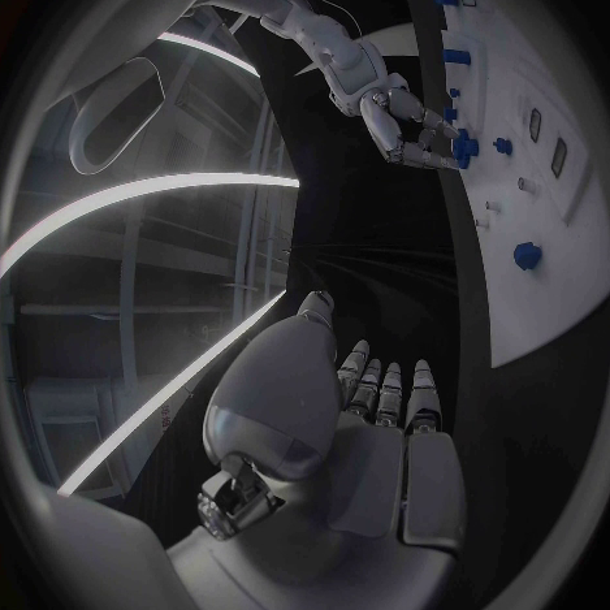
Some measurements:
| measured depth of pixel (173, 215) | 1751 millimetres |
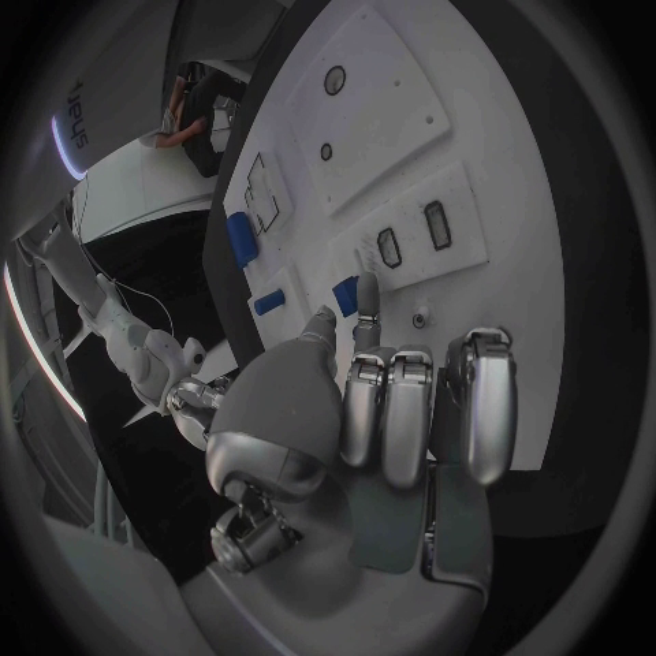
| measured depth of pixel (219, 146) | 1037 millimetres |
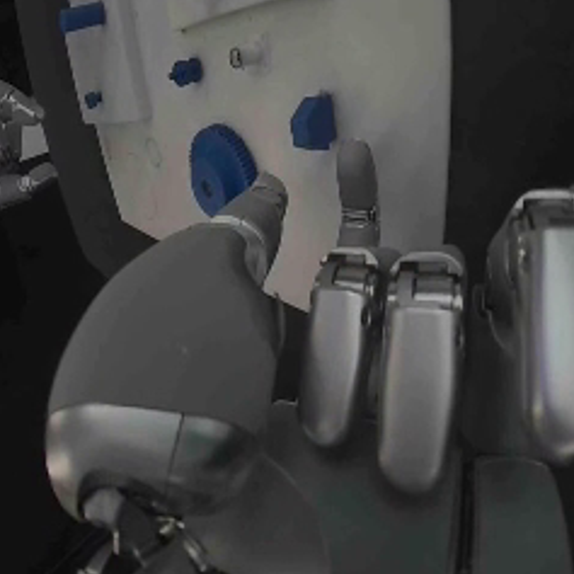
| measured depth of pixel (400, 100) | 120 millimetres |
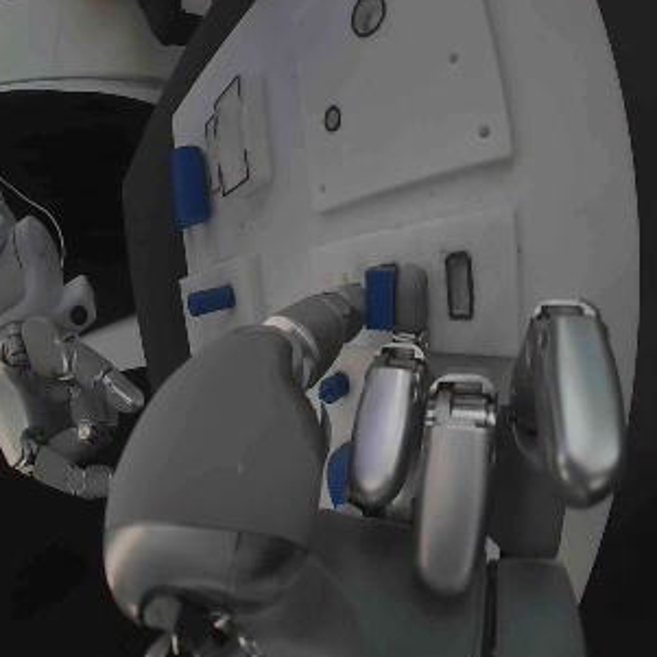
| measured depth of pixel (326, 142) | 151 millimetres |
